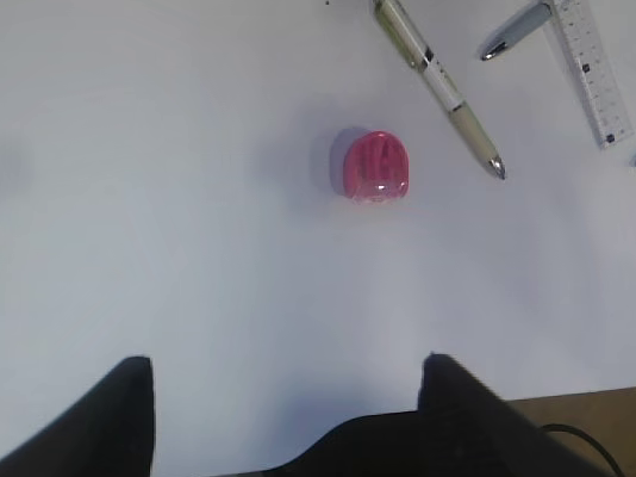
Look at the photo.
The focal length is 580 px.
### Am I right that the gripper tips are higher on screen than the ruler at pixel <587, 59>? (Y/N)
N.

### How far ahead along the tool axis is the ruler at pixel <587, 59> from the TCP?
12.0 inches.

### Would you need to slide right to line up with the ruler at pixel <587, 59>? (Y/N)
Y.

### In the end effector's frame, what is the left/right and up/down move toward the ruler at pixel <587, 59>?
7.8 inches to the right, then 1.8 inches up.

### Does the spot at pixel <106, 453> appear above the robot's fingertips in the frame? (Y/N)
N.

